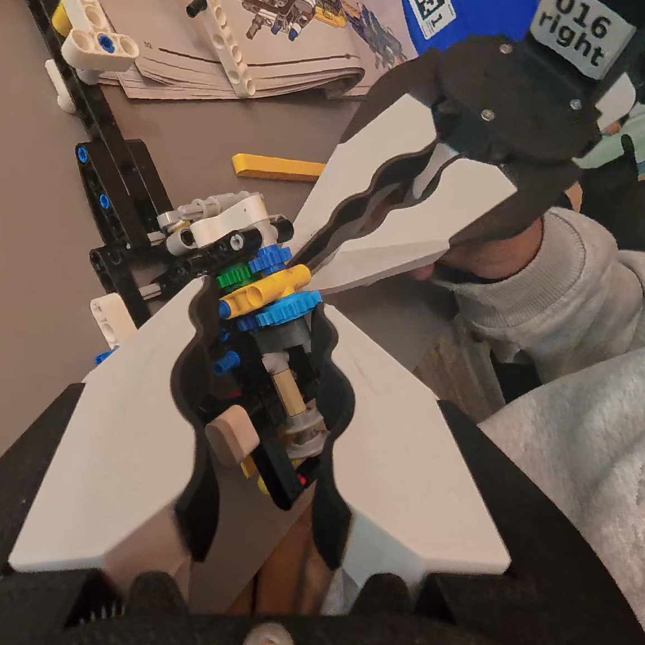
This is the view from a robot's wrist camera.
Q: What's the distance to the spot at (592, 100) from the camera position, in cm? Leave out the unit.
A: 21.9
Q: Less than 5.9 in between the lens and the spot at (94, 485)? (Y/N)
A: Y
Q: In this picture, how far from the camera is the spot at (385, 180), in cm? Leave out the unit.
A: 19.7
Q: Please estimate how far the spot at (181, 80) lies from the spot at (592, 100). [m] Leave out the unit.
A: 0.183
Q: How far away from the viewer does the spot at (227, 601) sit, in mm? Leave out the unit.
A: 155
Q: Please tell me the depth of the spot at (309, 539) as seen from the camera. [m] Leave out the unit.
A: 0.228
